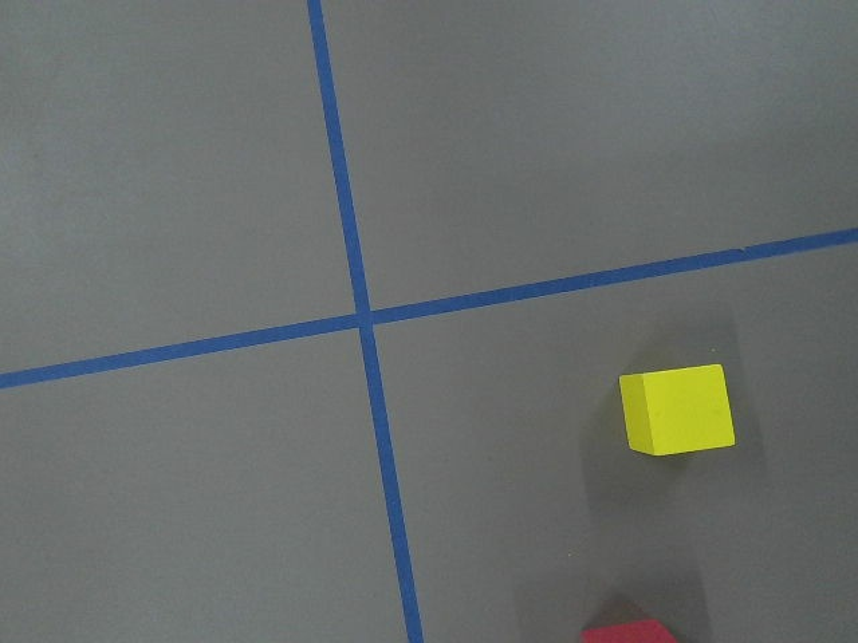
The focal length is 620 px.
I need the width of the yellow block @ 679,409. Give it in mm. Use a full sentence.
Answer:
A grasp on the yellow block @ 679,409 requires a jaw opening of about 65 millimeters.
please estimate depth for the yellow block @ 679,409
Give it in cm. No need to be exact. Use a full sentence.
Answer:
The yellow block @ 679,409 sits 37 centimeters from the camera.
